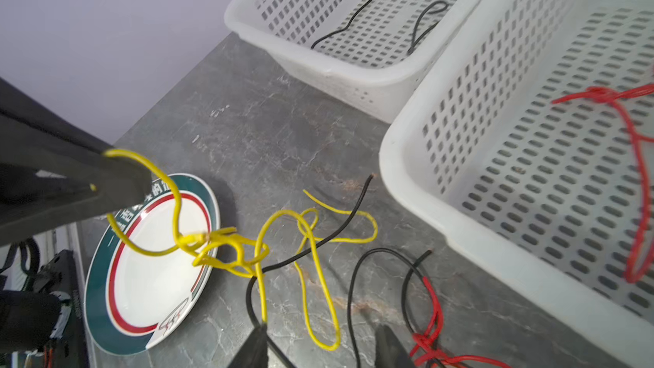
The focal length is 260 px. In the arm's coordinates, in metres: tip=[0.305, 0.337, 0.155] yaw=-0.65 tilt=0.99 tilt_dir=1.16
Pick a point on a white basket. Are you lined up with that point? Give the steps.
White basket: pixel (515, 171)
Going straight down, the gripper lands at: (377, 338)
Gap right in the picture ~ 0.133 m
Gap up in the picture ~ 0.117 m
Picture right, in the arm's axes = (cos(yaw), sin(yaw)) = (cos(-0.65), sin(-0.65)) = (0.796, -0.605)
Picture up, in the arm's axes = (-sin(yaw), cos(yaw)) = (0.605, 0.796)
Move = gap right * picture right + gap up * picture up = 0.133 * (0.796, -0.605) + 0.117 * (0.605, 0.796) = (0.177, 0.013) m
New position = tip + move = (0.305, 0.337) + (0.177, 0.013) = (0.482, 0.350) m
Distance to move = sqrt(0.177**2 + 0.013**2) = 0.177 m
Lined up (within 0.02 m)? 0.177 >= 0.02, so no
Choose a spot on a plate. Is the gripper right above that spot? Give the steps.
Plate: pixel (142, 292)
Going straight down, the gripper lands at: (377, 338)
Gap right in the picture ~ -0.276 m
Gap up in the picture ~ 0.049 m
Picture right, in the arm's axes = (cos(yaw), sin(yaw)) = (cos(-0.65), sin(-0.65)) = (0.796, -0.605)
Picture up, in the arm's axes = (-sin(yaw), cos(yaw)) = (0.605, 0.796)
Move = gap right * picture right + gap up * picture up = -0.276 * (0.796, -0.605) + 0.049 * (0.605, 0.796) = (-0.190, 0.206) m
New position = tip + move = (0.305, 0.337) + (-0.190, 0.206) = (0.115, 0.543) m
Distance to move = sqrt((-0.190)**2 + 0.206**2) = 0.280 m
Lined up (within 0.02 m)? 0.280 >= 0.02, so no
